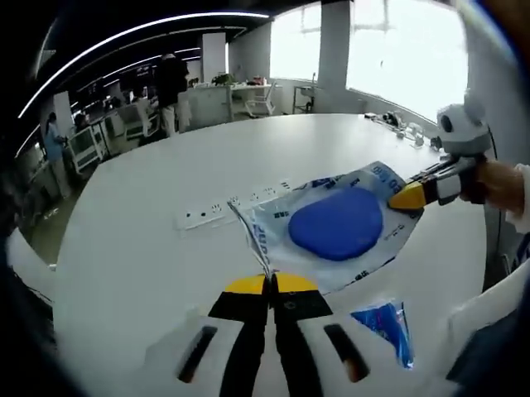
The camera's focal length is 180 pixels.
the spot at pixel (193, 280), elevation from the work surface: 0.0 in.
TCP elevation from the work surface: 5.0 in.
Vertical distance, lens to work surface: 9.7 in.
